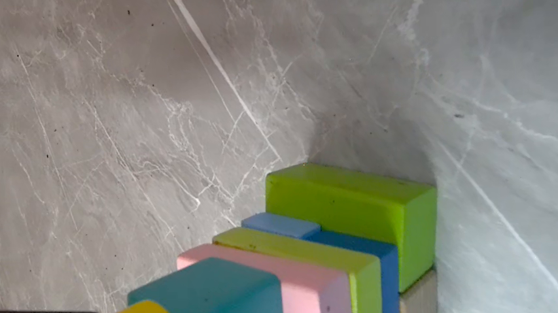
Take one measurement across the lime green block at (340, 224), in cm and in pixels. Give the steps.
Physical size ≈ 6.4 cm
Opposite edges: (267, 211), (434, 242)
Size in the image = √((434 - 267)² + (242 - 211)²) = 170 px
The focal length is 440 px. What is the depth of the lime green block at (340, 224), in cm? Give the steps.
Depth = focal length × physical size / size in the image = 440 × 6.4 / 170 = 16.6 cm
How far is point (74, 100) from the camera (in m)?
0.358
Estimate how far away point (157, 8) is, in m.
0.273
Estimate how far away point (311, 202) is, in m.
0.169
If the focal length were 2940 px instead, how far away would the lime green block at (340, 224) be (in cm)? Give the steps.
Depth = focal length × physical size / size in the image = 2940 × 6.4 / 170 = 110.7 cm
